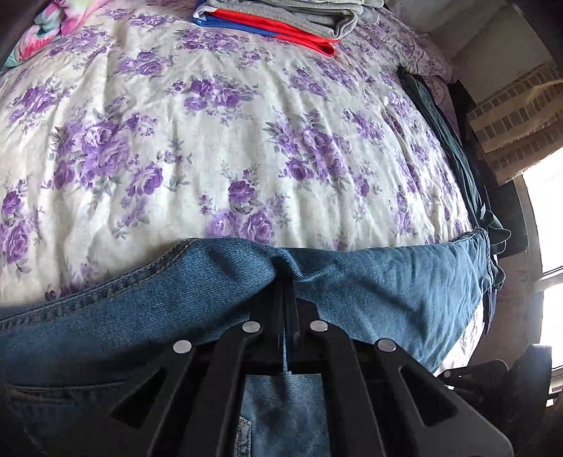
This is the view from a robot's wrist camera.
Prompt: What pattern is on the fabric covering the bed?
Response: Purple flowers on white

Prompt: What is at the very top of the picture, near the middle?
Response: It is a stack of folded cloth items.

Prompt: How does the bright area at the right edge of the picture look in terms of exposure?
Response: It is overexposed and looks almost pure white.

Prompt: Is it the point at (426, 239) or the bedspread at (211, 141) that's farther from the camera?
Response: The point at (426, 239)

Prompt: Depth of the point at (447, 141) from the viewer, in cm?
Response: 36 centimetres

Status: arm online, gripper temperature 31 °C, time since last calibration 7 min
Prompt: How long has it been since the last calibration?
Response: 7 min

